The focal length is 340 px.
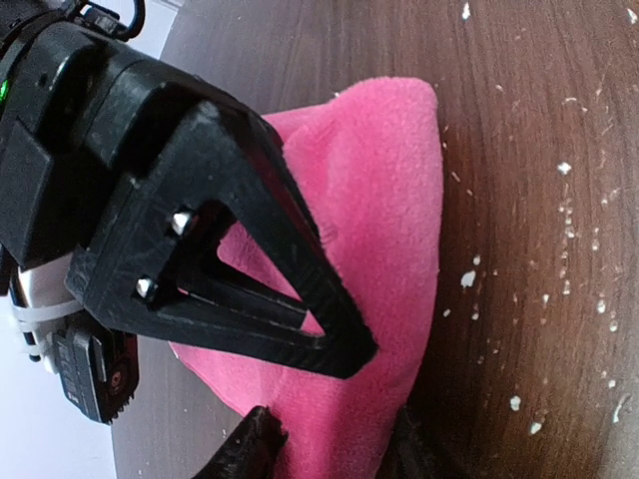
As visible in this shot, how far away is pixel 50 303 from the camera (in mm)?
94

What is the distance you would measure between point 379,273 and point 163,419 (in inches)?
10.44

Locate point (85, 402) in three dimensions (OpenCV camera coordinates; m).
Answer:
(-0.099, 0.062, 0.102)

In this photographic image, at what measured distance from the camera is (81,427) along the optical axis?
1.357 ft

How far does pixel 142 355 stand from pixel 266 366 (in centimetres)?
24.1

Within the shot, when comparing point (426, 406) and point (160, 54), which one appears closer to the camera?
point (426, 406)

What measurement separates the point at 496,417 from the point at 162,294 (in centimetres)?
9.9

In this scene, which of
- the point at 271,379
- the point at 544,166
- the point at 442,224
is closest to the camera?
the point at 544,166

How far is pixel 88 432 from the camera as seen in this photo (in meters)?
0.421

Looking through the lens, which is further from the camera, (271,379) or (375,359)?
(271,379)

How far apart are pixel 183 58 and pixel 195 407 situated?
398mm

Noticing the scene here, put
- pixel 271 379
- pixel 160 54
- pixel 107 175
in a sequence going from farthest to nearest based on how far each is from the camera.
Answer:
pixel 160 54
pixel 271 379
pixel 107 175

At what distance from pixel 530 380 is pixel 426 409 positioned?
3.5cm

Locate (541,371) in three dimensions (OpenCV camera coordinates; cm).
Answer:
(5.9, 3.4, 7.6)

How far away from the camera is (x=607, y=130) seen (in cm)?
6.9

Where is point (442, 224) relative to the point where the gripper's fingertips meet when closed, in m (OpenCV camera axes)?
(0.036, -0.061, 0.011)

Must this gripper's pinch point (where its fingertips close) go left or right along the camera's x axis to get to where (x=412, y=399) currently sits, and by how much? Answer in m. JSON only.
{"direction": "right", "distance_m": 0.027}

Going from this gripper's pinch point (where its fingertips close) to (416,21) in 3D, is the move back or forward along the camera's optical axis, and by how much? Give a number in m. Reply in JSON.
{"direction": "forward", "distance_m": 0.026}

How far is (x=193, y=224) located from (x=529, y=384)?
9.7 centimetres

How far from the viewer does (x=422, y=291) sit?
9.1 centimetres

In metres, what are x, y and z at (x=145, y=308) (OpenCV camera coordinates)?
(-0.044, 0.014, 0.072)

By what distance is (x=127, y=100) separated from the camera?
0.161ft

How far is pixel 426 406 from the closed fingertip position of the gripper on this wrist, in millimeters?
31

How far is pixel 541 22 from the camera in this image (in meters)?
0.082

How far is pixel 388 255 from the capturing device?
0.296 feet

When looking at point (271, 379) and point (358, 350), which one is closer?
point (358, 350)

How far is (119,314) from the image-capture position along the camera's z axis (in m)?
0.071
